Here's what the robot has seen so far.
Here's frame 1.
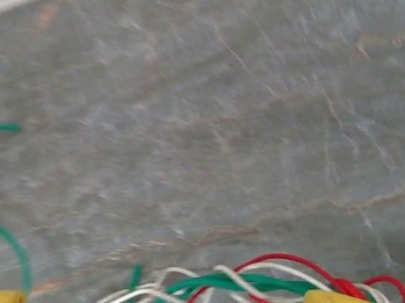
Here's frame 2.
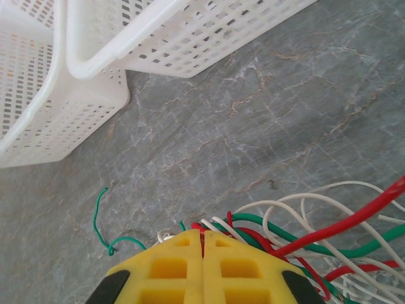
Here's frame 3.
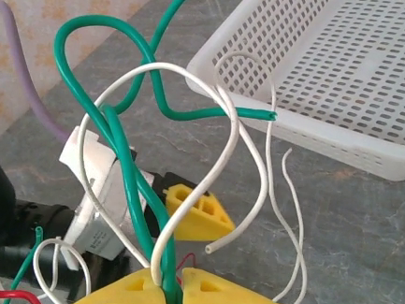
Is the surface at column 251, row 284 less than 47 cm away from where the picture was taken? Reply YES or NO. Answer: YES.
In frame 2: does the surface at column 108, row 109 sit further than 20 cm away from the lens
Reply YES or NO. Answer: YES.
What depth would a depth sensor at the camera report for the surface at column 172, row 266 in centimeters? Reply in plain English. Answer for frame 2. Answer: Maybe 7.2 cm.
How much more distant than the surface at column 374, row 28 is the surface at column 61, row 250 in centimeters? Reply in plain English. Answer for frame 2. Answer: About 20.0 cm.
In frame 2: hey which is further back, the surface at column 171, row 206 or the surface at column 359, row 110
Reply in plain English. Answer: the surface at column 171, row 206
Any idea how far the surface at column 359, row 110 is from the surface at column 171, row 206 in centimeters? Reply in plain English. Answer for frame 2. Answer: Close to 17.5 cm.
